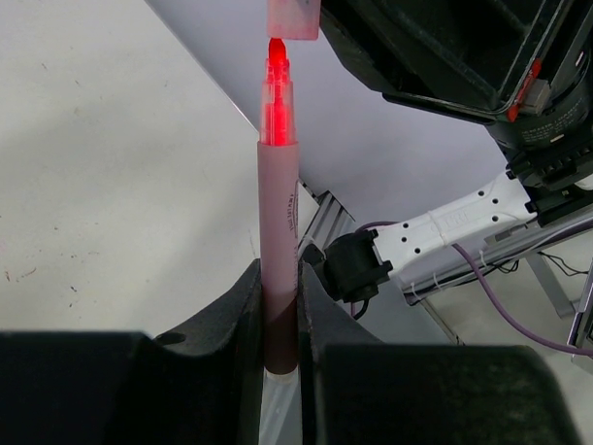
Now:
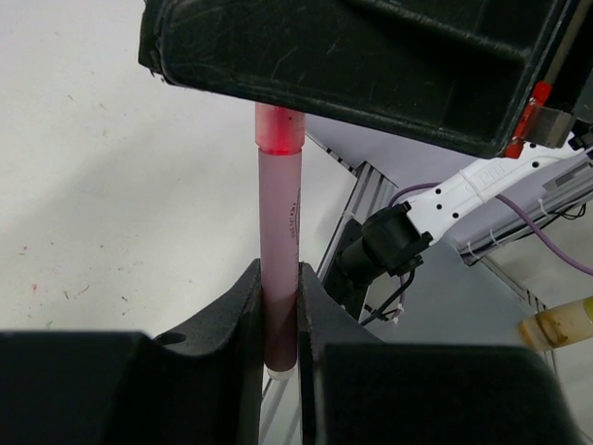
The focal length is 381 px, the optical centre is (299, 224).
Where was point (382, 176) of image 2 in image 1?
[342, 208]
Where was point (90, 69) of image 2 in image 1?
[70, 43]
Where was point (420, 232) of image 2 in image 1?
[382, 260]
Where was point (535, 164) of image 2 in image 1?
[494, 218]
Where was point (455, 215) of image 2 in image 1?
[417, 250]
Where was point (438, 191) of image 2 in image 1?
[405, 226]
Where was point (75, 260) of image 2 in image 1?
[23, 239]
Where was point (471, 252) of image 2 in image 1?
[414, 292]
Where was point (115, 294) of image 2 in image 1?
[63, 283]
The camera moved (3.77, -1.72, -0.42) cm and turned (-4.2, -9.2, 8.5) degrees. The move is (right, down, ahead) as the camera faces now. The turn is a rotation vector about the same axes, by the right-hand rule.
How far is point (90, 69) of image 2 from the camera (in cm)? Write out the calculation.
In image 1: (70, 43)
Lens distortion: small
With the camera's turn undone = (70, 43) rotated by (4.2, 9.2, -8.5) degrees = (116, 55)
Shift in x = 116 - 90 = 26 px
Pixels from centre = 116 - 299 = -183 px
Depth = (focal length · move right - pixels from centre · move ahead) / shift = (381 · 3.77 - (-183) · (-0.42)) / 26 = (1436.37 - 76.86) / 26 = 1359.51 / 26 = 52.3 cm
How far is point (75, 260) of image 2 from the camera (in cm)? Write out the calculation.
In image 1: (23, 239)
Lens distortion: small
With the camera's turn undone = (23, 239) rotated by (4.2, 9.2, -8.5) degrees = (110, 243)
Shift in x = 110 - 75 = 35 px
Pixels from centre = 110 - 299 = -189 px
Depth = (focal length · move right - pixels from centre · move ahead) / shift = (381 · 3.77 - (-189) · (-0.42)) / 35 = (1436.37 - 79.38) / 35 = 1356.99 / 35 = 38.8 cm
